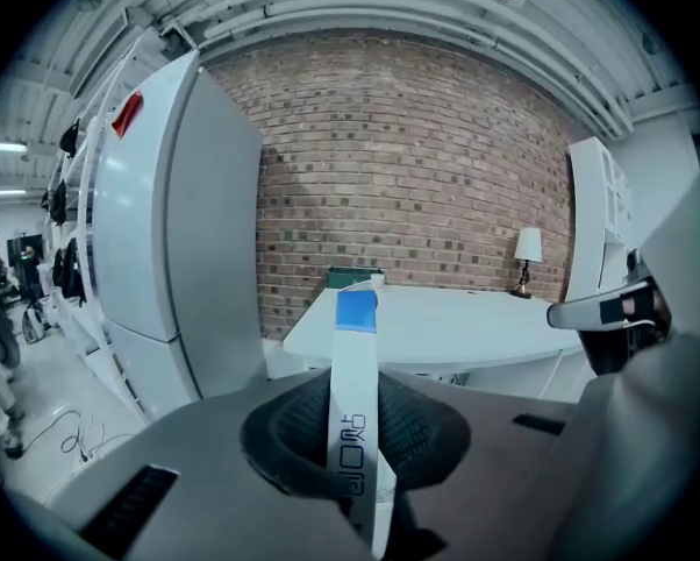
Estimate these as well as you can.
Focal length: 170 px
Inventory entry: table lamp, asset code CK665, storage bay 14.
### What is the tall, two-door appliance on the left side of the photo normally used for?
It is a refrigerator, which is normally used for keeping food and drinks cold.

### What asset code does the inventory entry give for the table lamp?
The asset code given for the table lamp is CK665.

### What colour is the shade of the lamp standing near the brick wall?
The lampshade is white.

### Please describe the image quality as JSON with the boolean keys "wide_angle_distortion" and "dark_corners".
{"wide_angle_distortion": true, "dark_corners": true}

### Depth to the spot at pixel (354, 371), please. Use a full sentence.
From the viewpoint of this photo, the spot at pixel (354, 371) is 8.2 cm away.

